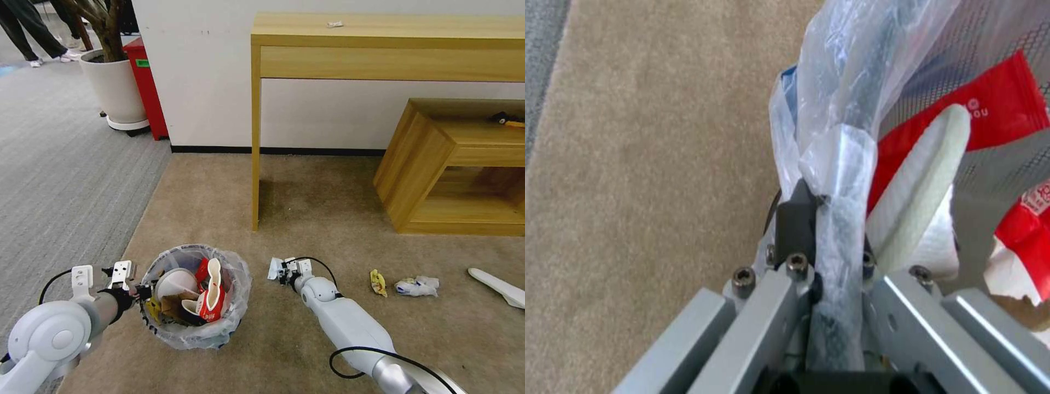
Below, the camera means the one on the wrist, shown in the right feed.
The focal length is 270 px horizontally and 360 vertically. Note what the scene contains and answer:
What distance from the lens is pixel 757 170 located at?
46.5 cm

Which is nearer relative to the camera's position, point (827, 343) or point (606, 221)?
point (827, 343)

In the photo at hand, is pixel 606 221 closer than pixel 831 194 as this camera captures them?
No

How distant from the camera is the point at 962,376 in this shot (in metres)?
0.063

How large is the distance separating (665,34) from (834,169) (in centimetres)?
47.9

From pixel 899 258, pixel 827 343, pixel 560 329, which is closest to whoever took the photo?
pixel 827 343

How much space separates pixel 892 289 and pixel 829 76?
0.090m

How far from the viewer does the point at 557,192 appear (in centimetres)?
39.4

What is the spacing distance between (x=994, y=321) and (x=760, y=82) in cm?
46.9

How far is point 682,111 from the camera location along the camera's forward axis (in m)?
0.459

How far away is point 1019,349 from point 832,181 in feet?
0.231

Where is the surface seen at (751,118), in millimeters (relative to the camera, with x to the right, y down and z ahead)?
(-64, -108, 480)

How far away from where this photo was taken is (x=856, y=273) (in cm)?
10.4

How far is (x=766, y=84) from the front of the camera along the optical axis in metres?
0.494

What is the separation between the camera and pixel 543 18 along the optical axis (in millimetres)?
449

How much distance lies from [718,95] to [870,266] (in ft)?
1.403

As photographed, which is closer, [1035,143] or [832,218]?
[832,218]

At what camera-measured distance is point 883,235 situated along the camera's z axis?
0.142 meters

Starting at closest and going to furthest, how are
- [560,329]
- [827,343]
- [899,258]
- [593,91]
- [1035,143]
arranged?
[827,343] → [899,258] → [1035,143] → [560,329] → [593,91]

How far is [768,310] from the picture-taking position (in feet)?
0.262

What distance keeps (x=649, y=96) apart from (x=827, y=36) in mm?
405

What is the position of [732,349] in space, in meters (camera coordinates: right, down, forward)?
(-0.014, 0.029, 0.068)

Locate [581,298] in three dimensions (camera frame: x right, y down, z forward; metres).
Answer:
(-0.288, 0.106, 0.370)
